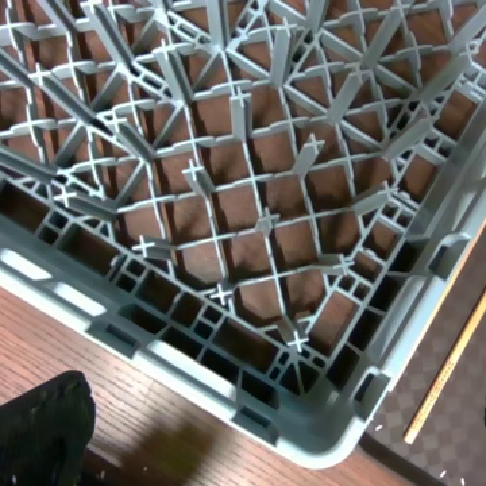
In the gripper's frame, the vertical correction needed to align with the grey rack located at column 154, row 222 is 2.5 inches down.
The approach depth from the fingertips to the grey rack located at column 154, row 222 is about 9.5 inches.
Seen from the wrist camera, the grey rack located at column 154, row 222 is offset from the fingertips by 4.0 inches left.
